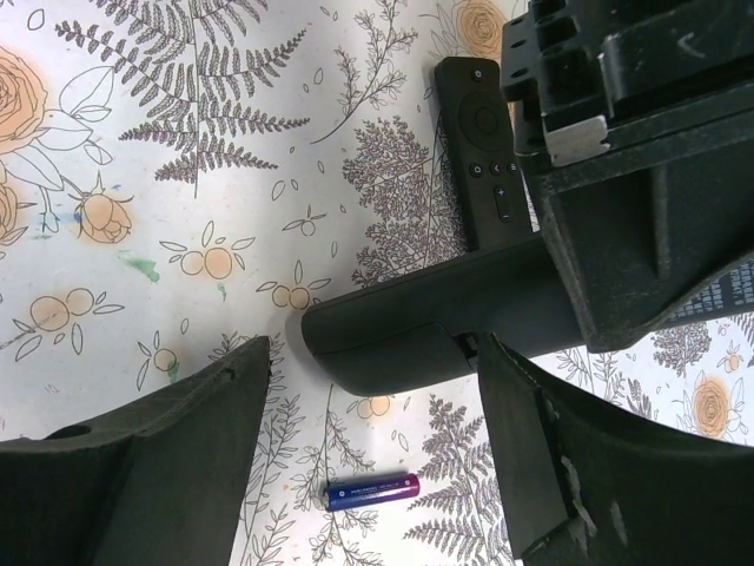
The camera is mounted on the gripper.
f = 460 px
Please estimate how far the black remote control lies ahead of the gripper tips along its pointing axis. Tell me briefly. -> Estimated 141 mm.
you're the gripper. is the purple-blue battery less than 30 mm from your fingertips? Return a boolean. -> false
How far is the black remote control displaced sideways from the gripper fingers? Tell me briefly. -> Probably 49 mm right.
